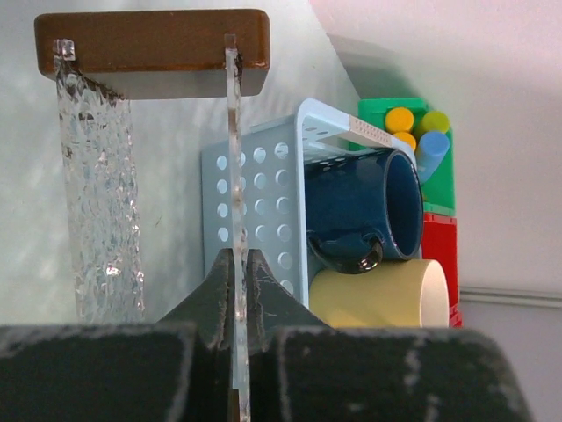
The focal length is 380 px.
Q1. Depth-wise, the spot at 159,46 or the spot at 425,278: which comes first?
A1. Comparing how far the spot at 159,46 and the spot at 425,278 are from the camera, the nearer is the spot at 159,46.

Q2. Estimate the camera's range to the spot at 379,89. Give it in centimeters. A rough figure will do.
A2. Judging by eye, the spot at 379,89 is 49 cm from the camera.

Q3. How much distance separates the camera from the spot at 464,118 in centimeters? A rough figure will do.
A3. Along the camera's viewing axis, the spot at 464,118 is 51 cm out.

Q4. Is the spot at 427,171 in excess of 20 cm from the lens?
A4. Yes.

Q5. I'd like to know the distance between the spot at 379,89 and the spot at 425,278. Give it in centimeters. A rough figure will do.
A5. The direct distance between the spot at 379,89 and the spot at 425,278 works out to 27 cm.

